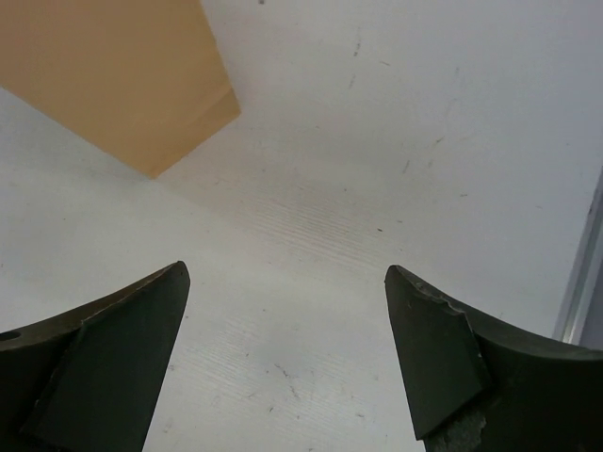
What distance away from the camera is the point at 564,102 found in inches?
14.72

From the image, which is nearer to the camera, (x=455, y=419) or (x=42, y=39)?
(x=455, y=419)

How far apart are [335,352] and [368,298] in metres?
0.059

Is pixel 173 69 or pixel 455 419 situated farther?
pixel 173 69

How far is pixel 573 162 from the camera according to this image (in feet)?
1.205

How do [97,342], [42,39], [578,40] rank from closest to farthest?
[97,342] < [42,39] < [578,40]

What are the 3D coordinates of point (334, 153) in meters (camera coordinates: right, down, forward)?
(0.032, -0.077, 0.364)

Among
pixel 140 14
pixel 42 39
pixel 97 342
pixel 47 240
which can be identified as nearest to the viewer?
pixel 97 342

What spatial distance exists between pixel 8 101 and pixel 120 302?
15.31 inches

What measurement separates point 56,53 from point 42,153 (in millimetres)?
222

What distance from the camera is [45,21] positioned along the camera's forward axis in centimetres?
16.5

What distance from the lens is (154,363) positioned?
11.6 cm

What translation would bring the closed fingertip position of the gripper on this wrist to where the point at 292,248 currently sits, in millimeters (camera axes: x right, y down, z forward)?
(-3, -1, 204)

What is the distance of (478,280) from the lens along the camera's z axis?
35.3cm

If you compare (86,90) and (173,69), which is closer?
(86,90)

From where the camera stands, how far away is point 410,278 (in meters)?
0.126

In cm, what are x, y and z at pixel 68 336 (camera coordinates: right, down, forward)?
(-4.8, 2.2, 7.5)

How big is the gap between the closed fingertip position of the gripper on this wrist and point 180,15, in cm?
17.0

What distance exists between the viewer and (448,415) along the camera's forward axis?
3.44 inches

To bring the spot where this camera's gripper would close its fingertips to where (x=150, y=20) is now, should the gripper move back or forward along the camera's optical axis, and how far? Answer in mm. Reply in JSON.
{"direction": "forward", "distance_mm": 52}

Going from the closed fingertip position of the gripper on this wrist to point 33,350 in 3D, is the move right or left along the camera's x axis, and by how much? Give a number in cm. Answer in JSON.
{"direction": "left", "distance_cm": 4.1}

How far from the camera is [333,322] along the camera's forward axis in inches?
13.65

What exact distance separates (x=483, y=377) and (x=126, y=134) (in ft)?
0.914

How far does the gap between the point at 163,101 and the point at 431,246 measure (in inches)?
10.50

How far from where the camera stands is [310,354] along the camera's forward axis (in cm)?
34.3

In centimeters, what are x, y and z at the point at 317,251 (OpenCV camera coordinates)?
(1.5, 1.9, 35.3)

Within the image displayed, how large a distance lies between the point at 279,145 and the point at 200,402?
0.834ft
